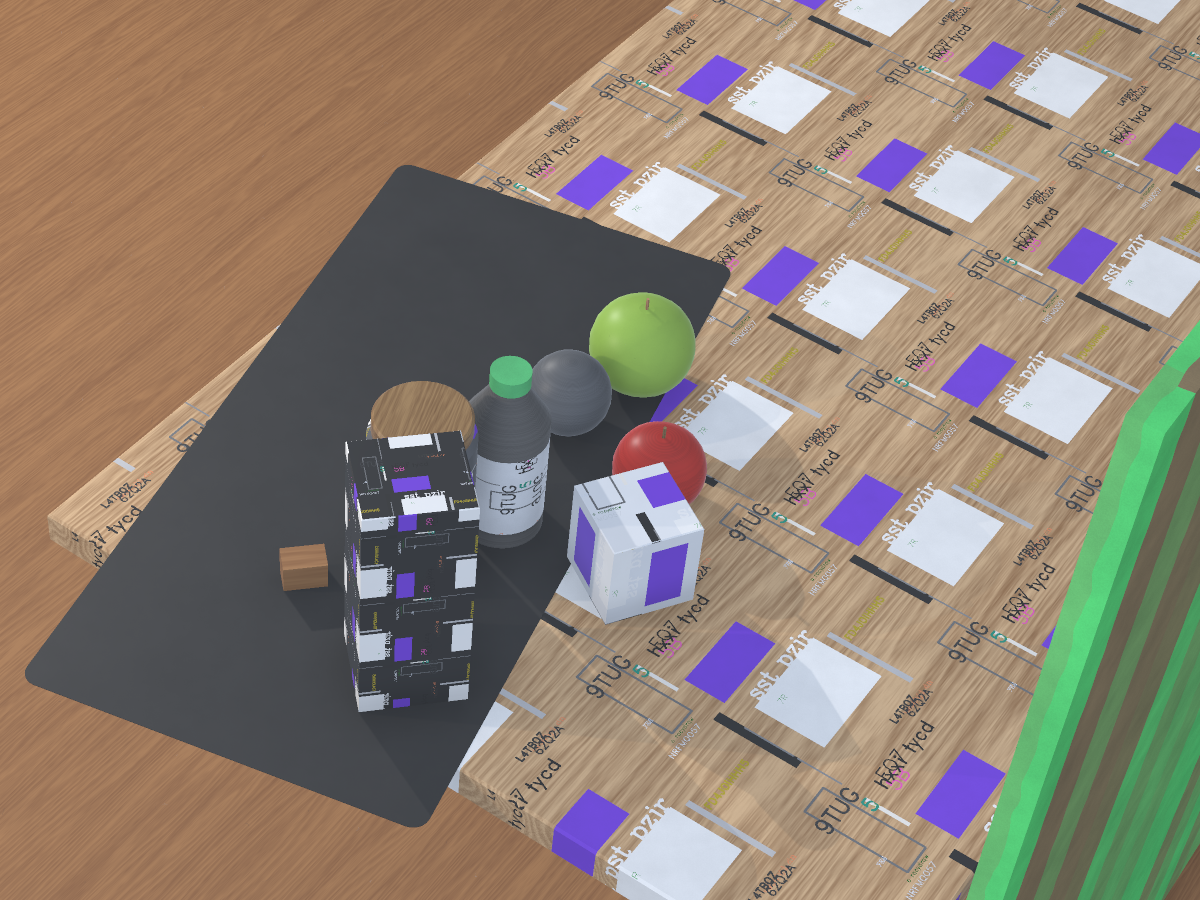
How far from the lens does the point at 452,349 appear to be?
6.430 ft

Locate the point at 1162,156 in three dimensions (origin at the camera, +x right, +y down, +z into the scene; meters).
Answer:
(0.506, -0.264, 2.208)

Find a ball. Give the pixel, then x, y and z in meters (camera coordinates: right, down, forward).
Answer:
[572, 391], at (-0.021, -0.044, 1.855)

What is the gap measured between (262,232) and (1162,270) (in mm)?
1231

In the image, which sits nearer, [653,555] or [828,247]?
[653,555]

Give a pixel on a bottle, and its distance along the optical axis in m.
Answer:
(511, 454), 1.745 m

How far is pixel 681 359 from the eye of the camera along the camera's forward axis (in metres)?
1.898

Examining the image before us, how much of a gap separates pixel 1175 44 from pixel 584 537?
0.910m

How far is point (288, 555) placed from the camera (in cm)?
176.4

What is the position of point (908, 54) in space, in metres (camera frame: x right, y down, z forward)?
(0.287, -0.368, 2.285)

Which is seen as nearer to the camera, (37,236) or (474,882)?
(474,882)

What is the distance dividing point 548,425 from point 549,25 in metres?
1.622

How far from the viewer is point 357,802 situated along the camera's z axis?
1.647 meters

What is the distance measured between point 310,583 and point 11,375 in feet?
3.570

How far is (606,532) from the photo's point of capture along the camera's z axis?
173.0 centimetres

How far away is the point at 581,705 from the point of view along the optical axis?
172.0 centimetres

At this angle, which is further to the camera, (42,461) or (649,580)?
(42,461)

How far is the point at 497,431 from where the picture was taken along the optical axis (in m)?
1.737

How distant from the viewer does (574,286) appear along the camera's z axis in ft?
6.639
